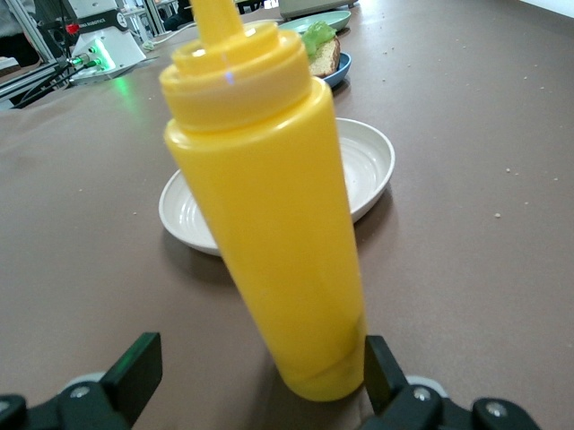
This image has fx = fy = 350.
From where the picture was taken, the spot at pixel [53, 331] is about 0.23 m away.
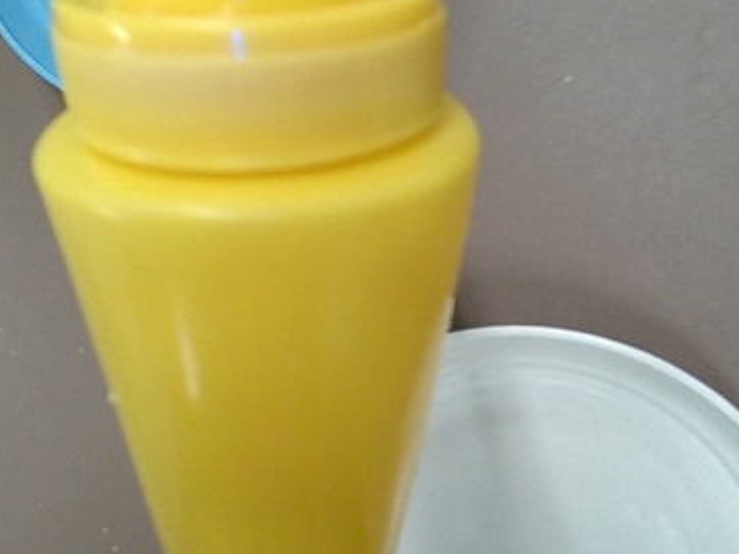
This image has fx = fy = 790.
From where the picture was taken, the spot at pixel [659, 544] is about 0.26 m away.
